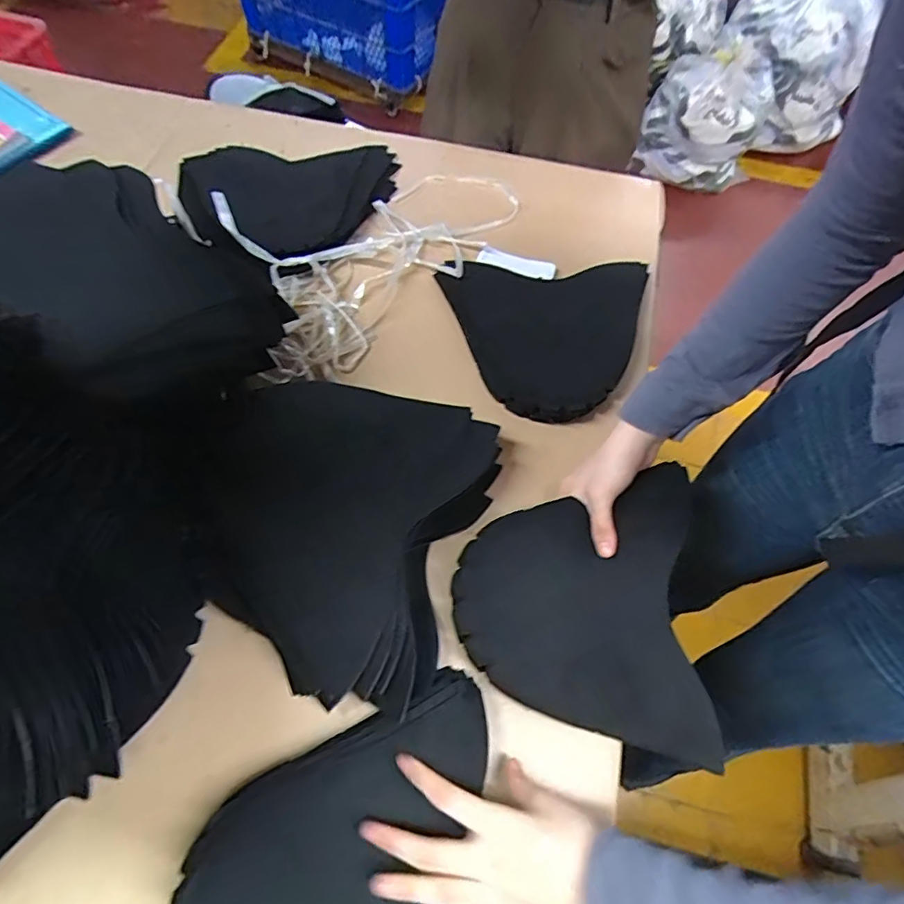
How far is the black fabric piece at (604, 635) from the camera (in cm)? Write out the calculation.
Edge pixels: (678, 464), (678, 768)
Physical size ≈ 26.8 cm
Size in pixels = 768 - 464 = 304 px
Focal length ≈ 530 px
Distance from the camera = focal length · physical size / size in pixels = 530 · 26.8 / 304 = 46.7 cm
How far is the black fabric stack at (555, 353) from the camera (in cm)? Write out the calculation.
Edge pixels: (435, 275), (649, 275)
Physical size ≈ 26.1 cm
Size in pixels = 649 - 435 = 214 px
Distance from the camera = focal length · physical size / size in pixels = 530 · 26.1 / 214 = 64.6 cm
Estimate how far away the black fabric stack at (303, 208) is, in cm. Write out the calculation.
Edge pixels: (177, 193), (395, 190)
Physical size ≈ 30.8 cm
Size in pixels = √((395 - 177)² + (193 - 190)²) = 218 px
Distance from the camera = focal length · physical size / size in pixels = 530 · 30.8 / 218 = 74.9 cm
